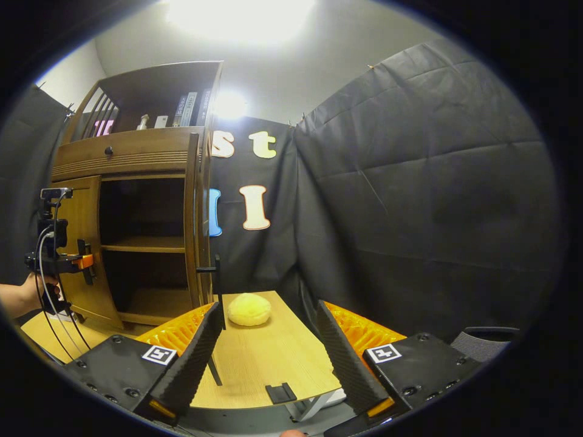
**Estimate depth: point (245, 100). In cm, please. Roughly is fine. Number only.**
130

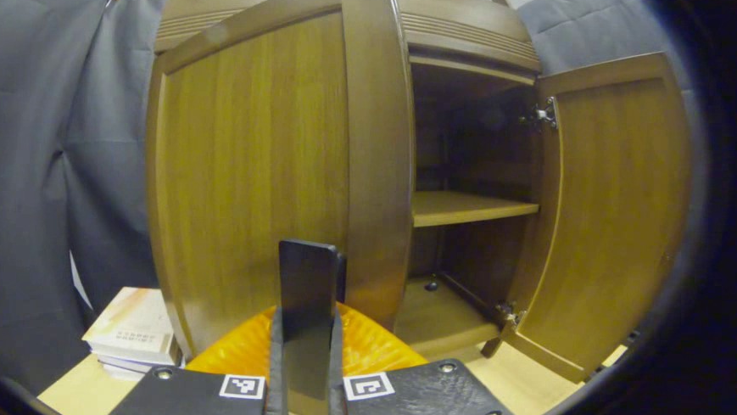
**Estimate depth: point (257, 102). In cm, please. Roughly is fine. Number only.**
10

